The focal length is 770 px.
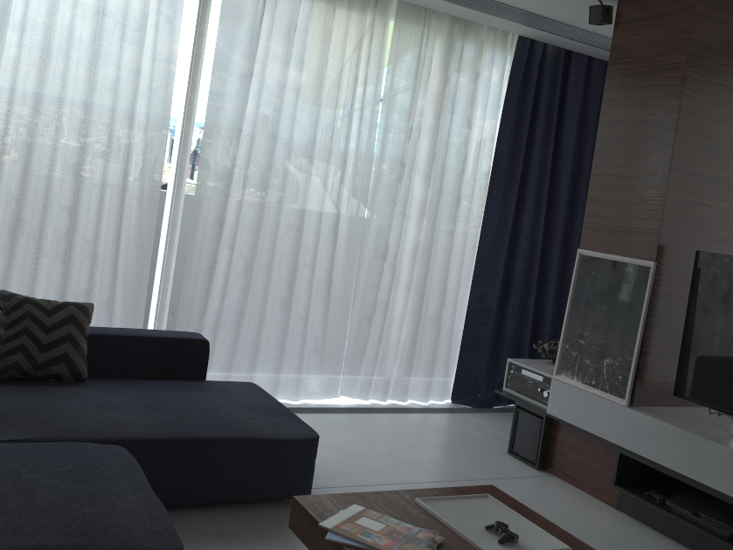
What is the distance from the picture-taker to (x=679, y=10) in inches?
145

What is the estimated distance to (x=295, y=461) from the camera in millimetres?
3221

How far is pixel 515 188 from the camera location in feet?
17.5

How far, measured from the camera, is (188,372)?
150 inches

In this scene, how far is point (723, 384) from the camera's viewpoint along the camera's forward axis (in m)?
3.56

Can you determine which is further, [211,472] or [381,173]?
[381,173]

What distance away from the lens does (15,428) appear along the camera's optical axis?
9.04 ft

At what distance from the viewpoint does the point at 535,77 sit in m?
5.28

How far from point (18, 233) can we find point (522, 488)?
2.85 m

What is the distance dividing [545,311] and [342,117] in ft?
6.94

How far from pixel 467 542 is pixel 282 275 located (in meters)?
2.57

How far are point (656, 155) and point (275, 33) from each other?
7.24ft

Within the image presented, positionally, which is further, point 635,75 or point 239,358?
point 239,358

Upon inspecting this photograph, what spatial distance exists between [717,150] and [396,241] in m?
1.97

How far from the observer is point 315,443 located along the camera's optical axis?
327 cm

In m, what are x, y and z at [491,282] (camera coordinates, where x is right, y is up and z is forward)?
(0.86, -0.05, 5.38)

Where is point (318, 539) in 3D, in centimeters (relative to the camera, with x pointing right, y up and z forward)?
(-14, -77, 231)

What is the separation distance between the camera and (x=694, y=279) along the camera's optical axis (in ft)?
12.2

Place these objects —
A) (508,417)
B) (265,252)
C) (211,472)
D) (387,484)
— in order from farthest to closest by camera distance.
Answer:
(508,417)
(265,252)
(387,484)
(211,472)

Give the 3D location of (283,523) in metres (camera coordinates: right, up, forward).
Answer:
(-0.33, -0.97, 3.09)

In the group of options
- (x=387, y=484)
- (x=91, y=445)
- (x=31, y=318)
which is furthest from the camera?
(x=387, y=484)

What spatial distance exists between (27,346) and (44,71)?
146 centimetres

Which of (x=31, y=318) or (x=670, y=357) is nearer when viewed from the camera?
(x=31, y=318)
